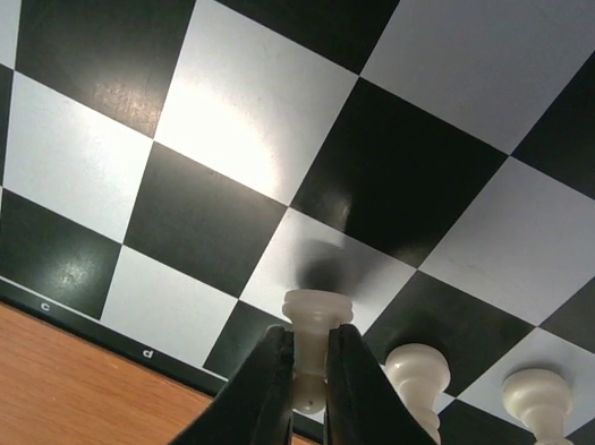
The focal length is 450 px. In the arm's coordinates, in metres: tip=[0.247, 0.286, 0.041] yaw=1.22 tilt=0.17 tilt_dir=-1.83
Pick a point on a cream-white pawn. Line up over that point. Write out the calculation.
Cream-white pawn: pixel (416, 368)
Going straight down, the gripper lands at: (315, 341)
Gap right in the image ≈ 0.022 m
Gap up in the image ≈ -0.013 m
Image right, in the arm's axes = (cos(yaw), sin(yaw)) = (cos(1.22), sin(1.22)) = (0.344, 0.939)
Image up, in the arm's axes = (-sin(yaw), cos(yaw)) = (-0.939, 0.344)
Move = gap right * image right + gap up * image up = 0.022 * (0.344, 0.939) + (-0.013) * (-0.939, 0.344) = (0.020, 0.016) m
Target = tip + move = (0.247, 0.286) + (0.020, 0.016) = (0.267, 0.302) m
Distance to move = sqrt(0.020^2 + 0.016^2) = 0.026 m
Lined up before the move (within 0.02 m)? 0.026 >= 0.02, so no
